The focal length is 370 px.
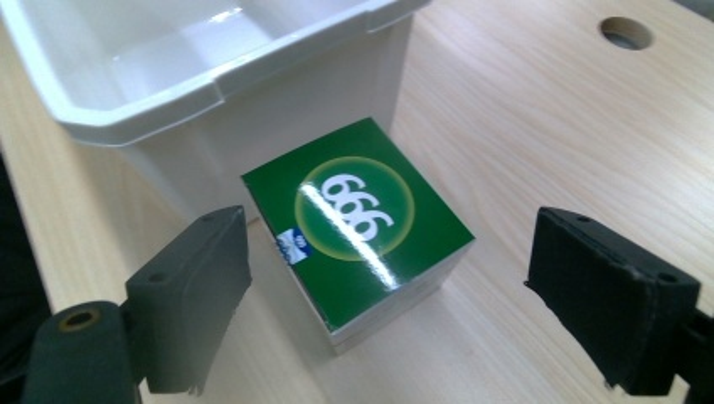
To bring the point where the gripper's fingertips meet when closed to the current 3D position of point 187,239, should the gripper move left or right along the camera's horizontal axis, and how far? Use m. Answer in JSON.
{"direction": "left", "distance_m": 0.045}

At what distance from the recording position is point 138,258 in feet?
0.762

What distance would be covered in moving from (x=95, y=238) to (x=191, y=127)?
0.150 metres

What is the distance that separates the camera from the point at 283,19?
34.2 cm

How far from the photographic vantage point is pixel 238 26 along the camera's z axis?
34.0 centimetres

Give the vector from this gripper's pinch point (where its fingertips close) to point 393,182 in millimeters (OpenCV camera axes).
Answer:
(8, -15, 60)

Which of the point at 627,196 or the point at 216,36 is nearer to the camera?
the point at 627,196

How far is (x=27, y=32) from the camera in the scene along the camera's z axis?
0.470ft

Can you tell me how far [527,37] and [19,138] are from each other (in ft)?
1.433

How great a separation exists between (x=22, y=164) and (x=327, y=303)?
274 millimetres

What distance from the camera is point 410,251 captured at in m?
0.156

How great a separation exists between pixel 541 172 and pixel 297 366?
21.2cm

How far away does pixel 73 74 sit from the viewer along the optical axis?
16.6cm

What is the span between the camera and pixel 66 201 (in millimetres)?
253

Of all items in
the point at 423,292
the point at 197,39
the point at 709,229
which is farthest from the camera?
the point at 197,39

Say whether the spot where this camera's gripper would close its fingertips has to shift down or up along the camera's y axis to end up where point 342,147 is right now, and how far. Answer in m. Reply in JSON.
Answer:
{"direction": "up", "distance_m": 0.034}

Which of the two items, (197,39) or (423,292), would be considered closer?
(423,292)

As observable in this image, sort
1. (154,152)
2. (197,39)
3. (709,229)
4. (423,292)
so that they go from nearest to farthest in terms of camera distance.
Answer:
(154,152)
(423,292)
(709,229)
(197,39)

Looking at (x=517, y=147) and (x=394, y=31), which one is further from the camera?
(x=517, y=147)

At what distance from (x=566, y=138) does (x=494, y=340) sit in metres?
0.170

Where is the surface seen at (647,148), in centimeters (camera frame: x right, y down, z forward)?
(22.3, -4.0, 27.8)

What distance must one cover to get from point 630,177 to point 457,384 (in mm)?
198

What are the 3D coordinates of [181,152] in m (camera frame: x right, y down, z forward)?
(-0.075, -0.021, 0.156)

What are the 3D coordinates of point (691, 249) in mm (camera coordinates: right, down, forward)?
(220, 32, 238)

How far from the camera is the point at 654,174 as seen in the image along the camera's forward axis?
10.51 inches

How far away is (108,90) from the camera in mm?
255

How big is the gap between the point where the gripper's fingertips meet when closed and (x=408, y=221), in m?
0.052
